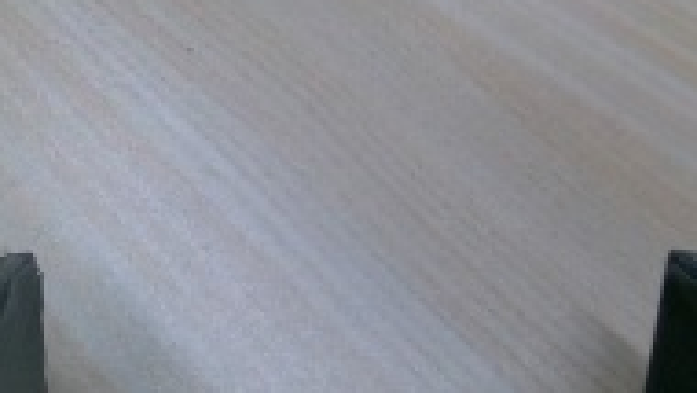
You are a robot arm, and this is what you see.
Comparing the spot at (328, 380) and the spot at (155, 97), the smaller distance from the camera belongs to the spot at (328, 380).
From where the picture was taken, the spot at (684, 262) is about 8.4 centimetres away.
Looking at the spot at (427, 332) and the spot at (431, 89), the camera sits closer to the spot at (427, 332).
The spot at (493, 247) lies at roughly 11.8 centimetres from the camera.
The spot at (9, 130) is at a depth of 12.3 centimetres.
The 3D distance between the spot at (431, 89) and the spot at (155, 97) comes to 4.5 centimetres.
